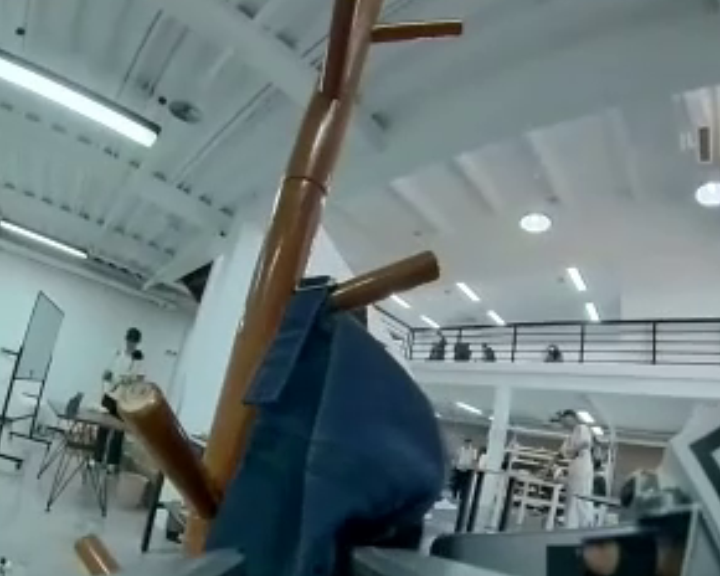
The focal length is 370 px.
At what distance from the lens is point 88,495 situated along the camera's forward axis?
266.3 centimetres

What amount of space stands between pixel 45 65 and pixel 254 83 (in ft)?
4.978

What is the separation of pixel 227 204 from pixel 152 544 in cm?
312.9

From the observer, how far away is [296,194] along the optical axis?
0.236 metres

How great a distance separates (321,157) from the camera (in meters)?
0.249

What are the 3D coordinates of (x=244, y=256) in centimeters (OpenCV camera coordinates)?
(-106.8, -31.1, 342.9)

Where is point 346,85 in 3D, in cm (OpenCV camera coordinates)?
(-0.7, -15.0, 27.0)

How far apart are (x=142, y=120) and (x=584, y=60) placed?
8.008ft

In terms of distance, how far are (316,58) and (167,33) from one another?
86.9 cm

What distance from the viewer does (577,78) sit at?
5.358ft

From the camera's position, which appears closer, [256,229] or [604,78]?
[604,78]

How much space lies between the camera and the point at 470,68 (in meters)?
1.906

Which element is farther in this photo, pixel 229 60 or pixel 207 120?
pixel 207 120

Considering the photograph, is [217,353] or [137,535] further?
[217,353]

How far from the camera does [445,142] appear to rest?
209.5cm

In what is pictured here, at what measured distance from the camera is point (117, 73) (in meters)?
2.095

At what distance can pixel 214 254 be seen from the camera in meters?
4.111

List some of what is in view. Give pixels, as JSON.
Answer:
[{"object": "cap", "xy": [319, 468]}]
